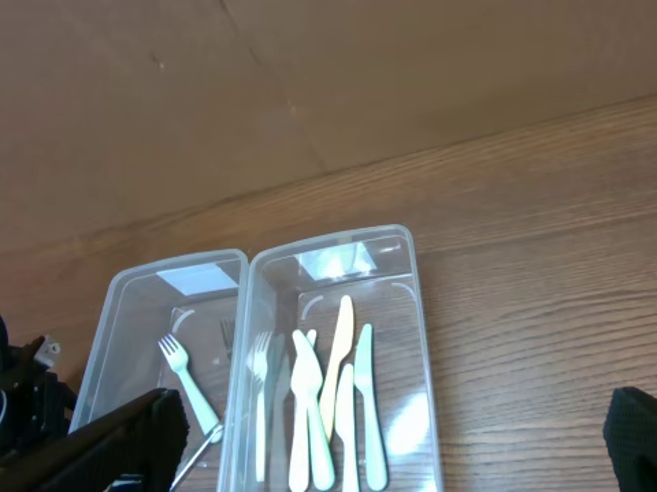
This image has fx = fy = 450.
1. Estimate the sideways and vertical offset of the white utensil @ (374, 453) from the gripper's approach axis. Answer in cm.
1.8 to the left and 31.0 down
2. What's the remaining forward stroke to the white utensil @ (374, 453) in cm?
25.0
